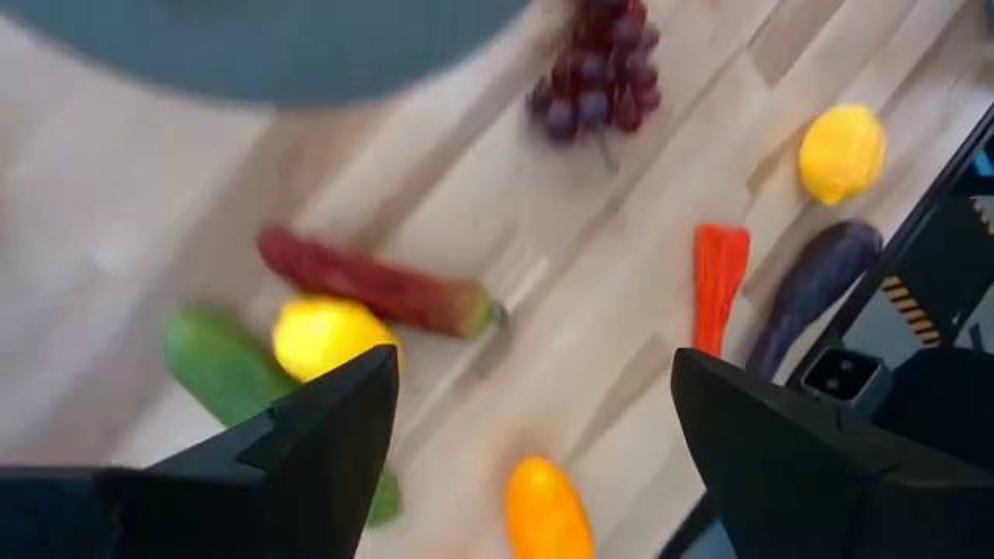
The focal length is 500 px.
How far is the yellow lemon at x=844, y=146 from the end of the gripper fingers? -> Close to 36 cm.
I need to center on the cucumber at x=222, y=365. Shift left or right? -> Looks like left.
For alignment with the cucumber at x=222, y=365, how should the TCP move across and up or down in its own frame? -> Shift 14 cm left and 6 cm down.
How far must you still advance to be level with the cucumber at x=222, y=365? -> That'd be 12 cm.
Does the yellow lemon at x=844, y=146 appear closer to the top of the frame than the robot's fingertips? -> Yes.
